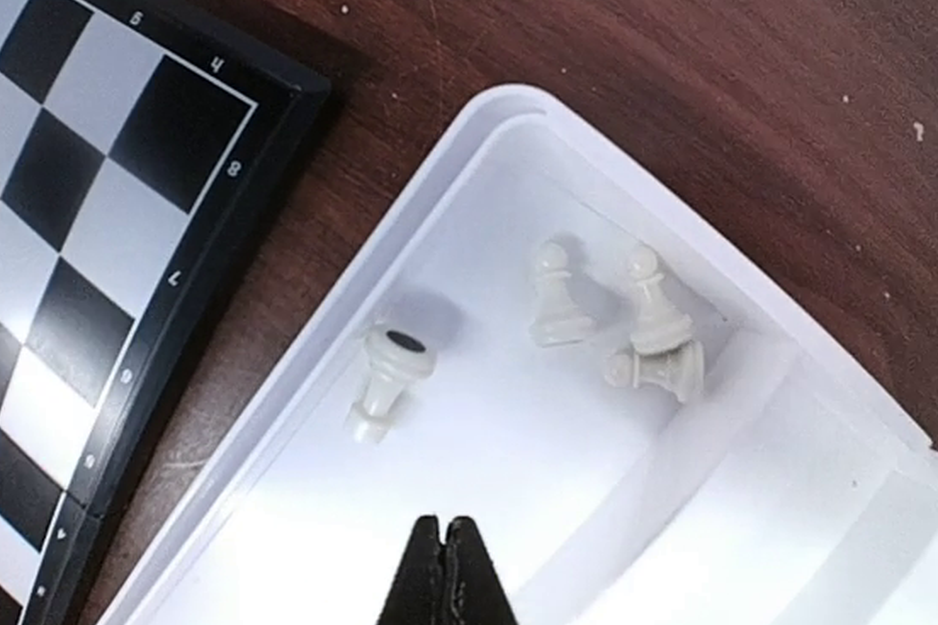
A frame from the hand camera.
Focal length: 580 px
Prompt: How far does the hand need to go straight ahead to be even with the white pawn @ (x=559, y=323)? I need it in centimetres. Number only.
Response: 5.8

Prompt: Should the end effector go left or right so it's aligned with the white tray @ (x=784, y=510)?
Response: right

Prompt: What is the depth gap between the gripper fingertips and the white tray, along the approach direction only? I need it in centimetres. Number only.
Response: 2.8

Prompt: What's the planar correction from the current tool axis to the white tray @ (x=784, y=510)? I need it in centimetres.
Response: 10.0 to the right / 4.0 down

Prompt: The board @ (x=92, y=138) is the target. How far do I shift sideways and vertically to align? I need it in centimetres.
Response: 9.6 to the left / 5.6 up

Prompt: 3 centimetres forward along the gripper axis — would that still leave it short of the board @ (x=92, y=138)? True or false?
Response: true

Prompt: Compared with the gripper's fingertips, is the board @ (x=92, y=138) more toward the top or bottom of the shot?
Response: top

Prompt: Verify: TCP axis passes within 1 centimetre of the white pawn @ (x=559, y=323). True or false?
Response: false

